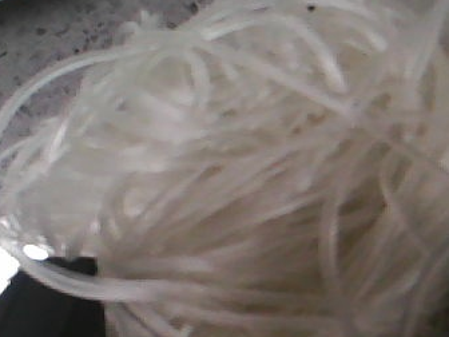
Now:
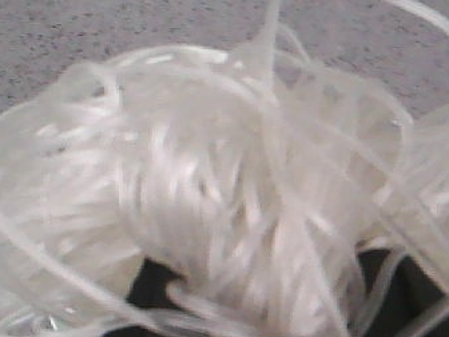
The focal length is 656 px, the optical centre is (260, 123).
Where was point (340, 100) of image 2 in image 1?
moved
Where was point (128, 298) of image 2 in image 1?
on the gripper
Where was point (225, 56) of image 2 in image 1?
moved
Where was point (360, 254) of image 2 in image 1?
moved
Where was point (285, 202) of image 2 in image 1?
moved
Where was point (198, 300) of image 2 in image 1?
moved
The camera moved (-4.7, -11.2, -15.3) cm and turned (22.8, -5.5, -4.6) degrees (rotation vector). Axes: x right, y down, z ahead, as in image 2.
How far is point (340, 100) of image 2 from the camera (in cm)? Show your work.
In image 1: it moved, so can't triangulate
Estimated depth ≈ 13.5 cm
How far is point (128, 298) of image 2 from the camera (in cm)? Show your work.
In image 1: it moves with the camera, so can't triangulate
Estimated depth ≈ 10.0 cm
